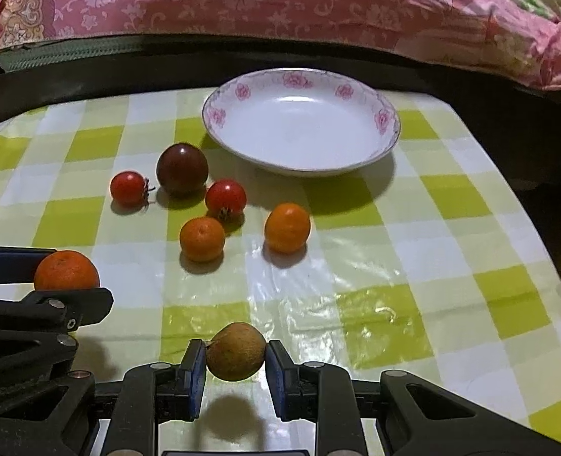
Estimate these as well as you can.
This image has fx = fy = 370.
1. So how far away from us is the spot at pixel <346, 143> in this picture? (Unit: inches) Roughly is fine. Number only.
14
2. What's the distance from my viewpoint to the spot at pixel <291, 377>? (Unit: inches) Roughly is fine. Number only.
4
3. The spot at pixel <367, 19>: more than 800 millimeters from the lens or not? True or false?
false
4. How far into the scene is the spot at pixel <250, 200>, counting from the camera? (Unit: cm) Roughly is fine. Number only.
30
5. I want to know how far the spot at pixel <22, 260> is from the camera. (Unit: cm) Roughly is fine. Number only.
15
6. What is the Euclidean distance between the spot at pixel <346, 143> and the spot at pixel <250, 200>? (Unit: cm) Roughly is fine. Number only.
11
